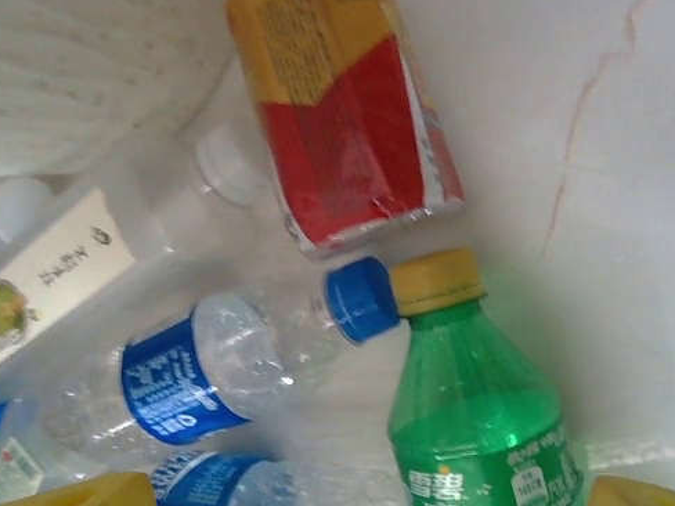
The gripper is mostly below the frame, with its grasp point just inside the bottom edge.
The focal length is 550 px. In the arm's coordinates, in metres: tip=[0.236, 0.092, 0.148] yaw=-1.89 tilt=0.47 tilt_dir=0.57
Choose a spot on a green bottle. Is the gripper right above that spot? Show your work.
Green bottle: pixel (484, 459)
Where the gripper would land: (473, 365)
Gap right in the image ≈ 0.007 m
Gap up in the image ≈ -0.025 m
Image right, in the arm's axes = (cos(yaw), sin(yaw)) = (cos(-1.89), sin(-1.89)) = (-0.314, -0.949)
Image up, in the arm's axes = (-sin(yaw), cos(yaw)) = (0.949, -0.314)
Move = gap right × image right + gap up × image up = 0.007 × (-0.314, -0.949) + (-0.025) × (0.949, -0.314) = (-0.026, 0.001) m
Target = tip + move = (0.236, 0.092) + (-0.026, 0.001) = (0.210, 0.093) m
Length of the move = √((-0.026)² + 0.001²) = 0.026 m
Lined up (within 0.02 m)? 0.026 ≥ 0.02, so no
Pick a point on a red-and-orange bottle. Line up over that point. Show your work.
Red-and-orange bottle: pixel (339, 107)
Where the gripper would land: (473, 365)
Gap right in the image ≈ -0.041 m
Gap up in the image ≈ 0.080 m
Image right, in the arm's axes = (cos(yaw), sin(yaw)) = (cos(-1.89), sin(-1.89)) = (-0.314, -0.949)
Image up, in the arm's axes = (-sin(yaw), cos(yaw)) = (0.949, -0.314)
Move = gap right × image right + gap up × image up = -0.041 × (-0.314, -0.949) + 0.080 × (0.949, -0.314) = (0.089, 0.014) m
Target = tip + move = (0.236, 0.092) + (0.089, 0.014) = (0.325, 0.106) m
Length of the move = √(0.089² + 0.014²) = 0.090 m
Lined up already (within 0.02 m)? 0.090 ≥ 0.02, so no
